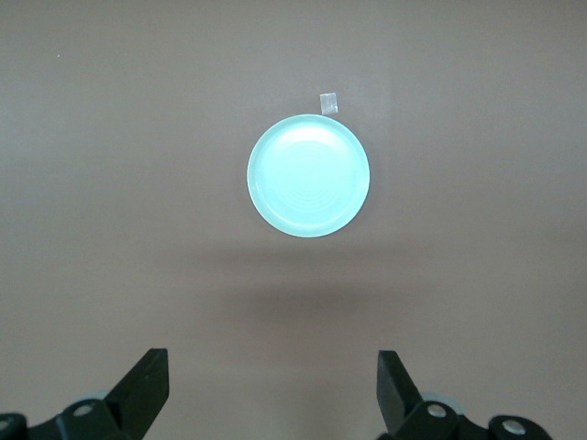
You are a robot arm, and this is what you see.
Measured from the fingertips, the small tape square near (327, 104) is 44.2 cm away.
